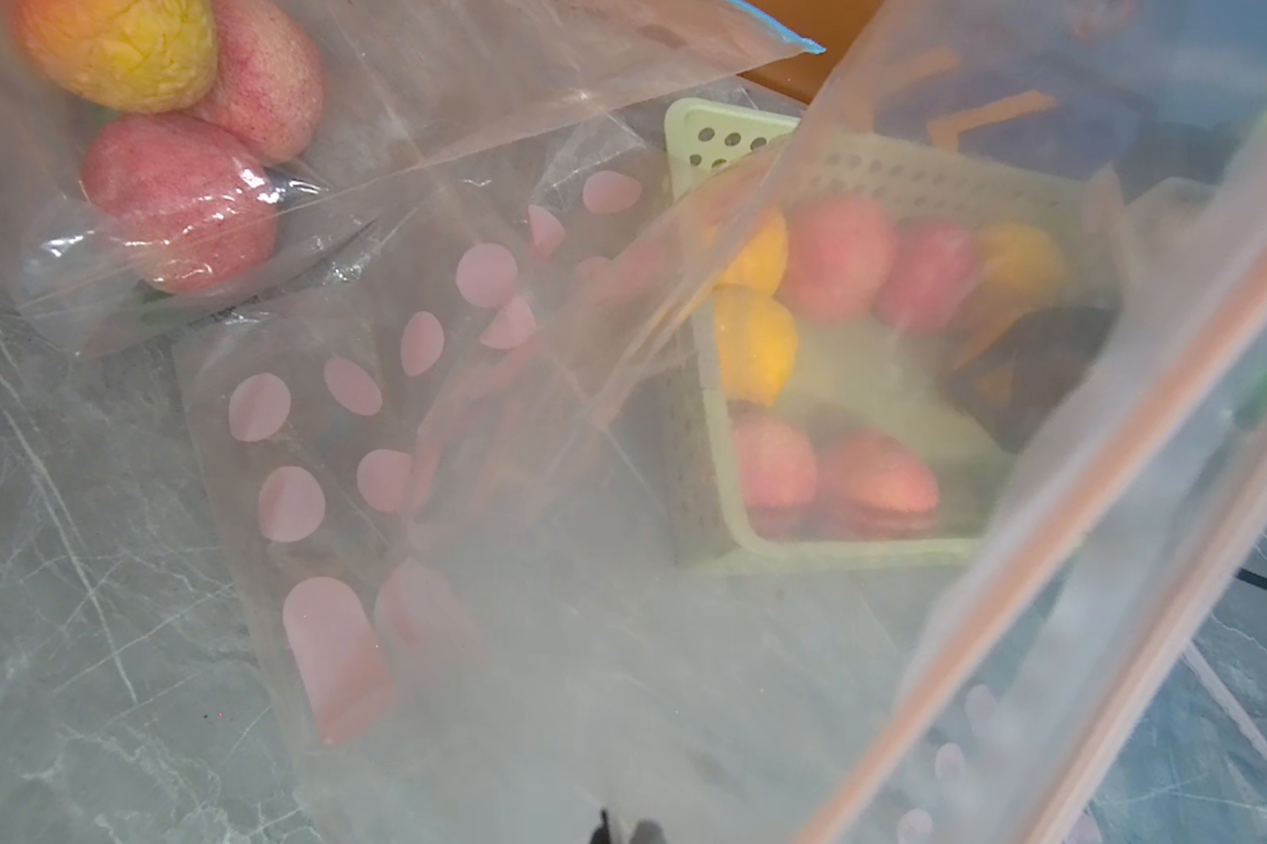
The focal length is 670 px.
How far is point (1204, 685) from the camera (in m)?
0.425
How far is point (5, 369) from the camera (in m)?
0.261
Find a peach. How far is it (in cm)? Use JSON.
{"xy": [180, 189], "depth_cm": 24.8}
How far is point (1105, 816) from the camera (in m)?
0.366
